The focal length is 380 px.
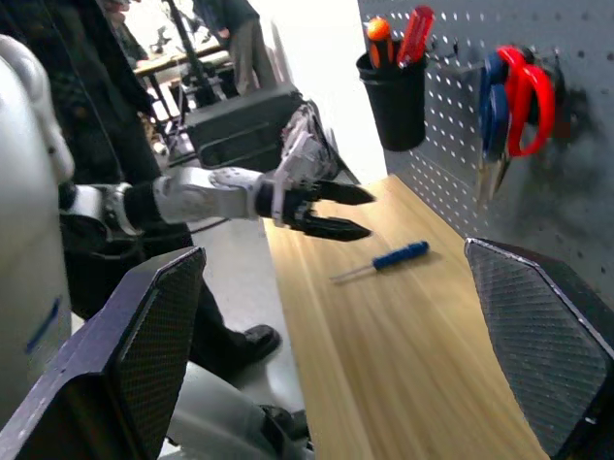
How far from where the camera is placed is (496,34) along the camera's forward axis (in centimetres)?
33.8

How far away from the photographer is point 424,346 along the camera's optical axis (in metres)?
0.424

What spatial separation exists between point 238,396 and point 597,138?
497mm

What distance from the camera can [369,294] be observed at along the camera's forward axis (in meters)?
0.516

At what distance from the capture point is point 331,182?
494 millimetres

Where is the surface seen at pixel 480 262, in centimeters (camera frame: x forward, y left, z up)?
(9.7, -4.4, -0.8)

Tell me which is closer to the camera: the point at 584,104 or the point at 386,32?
the point at 584,104

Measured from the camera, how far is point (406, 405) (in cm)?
37.4

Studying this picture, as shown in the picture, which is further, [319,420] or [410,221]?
[410,221]

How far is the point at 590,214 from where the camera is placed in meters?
0.312

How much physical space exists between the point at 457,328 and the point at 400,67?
0.959 feet

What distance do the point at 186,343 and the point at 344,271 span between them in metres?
0.489

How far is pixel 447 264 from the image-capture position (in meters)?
0.526

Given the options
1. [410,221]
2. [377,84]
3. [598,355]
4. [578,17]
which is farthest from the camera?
[410,221]

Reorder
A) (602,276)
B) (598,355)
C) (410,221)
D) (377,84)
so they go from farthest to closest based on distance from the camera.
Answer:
(410,221), (377,84), (602,276), (598,355)

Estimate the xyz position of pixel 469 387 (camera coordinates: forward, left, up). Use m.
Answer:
(0.372, -0.158, -0.153)

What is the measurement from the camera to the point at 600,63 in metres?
0.256

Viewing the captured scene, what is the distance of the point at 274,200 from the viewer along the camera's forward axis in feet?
1.527

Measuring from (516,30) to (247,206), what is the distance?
325 mm

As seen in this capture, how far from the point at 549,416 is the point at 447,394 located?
33.7 cm

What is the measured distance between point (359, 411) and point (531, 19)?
1.232 ft

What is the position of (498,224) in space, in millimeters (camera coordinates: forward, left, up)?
(463, -230, 6)

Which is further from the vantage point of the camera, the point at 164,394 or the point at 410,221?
the point at 410,221
